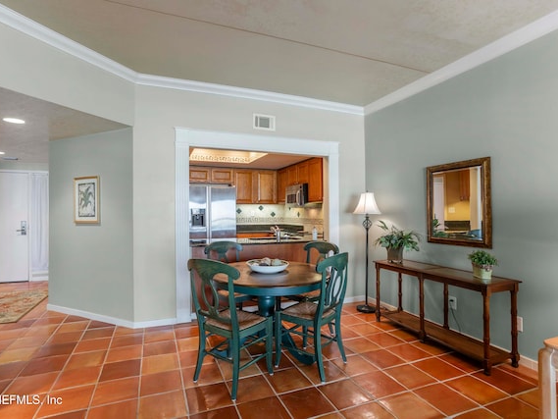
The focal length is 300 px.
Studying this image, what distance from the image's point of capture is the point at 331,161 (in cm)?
403

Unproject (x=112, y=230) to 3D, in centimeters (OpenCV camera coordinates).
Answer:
(-188, 23, 327)

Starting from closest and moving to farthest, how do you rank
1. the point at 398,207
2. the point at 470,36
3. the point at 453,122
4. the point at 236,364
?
the point at 236,364 → the point at 470,36 → the point at 453,122 → the point at 398,207

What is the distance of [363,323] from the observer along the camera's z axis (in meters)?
3.39

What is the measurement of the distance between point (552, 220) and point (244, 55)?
281cm

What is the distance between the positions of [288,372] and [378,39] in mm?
2803

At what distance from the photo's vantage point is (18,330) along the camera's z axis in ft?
10.1

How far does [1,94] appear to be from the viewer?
7.20ft

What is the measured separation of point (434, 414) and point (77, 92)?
3.69m

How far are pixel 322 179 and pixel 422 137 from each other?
173 centimetres

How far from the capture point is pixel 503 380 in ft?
7.37

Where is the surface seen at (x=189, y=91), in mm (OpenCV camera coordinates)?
(-1014, -1331, 3316)

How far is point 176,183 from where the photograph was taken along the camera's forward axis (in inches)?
129

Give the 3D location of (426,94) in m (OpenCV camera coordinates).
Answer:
(1.59, -1.25, 3.29)

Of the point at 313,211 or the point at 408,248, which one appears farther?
the point at 313,211

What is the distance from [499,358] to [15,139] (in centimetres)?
557

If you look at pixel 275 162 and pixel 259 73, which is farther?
pixel 275 162

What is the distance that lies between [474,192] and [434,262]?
2.72ft

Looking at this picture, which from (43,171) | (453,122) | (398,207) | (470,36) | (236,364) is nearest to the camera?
(236,364)

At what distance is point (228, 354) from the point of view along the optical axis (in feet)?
8.20

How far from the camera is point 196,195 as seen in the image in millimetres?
5219

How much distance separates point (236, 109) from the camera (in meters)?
3.52

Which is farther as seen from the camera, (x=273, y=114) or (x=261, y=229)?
(x=261, y=229)
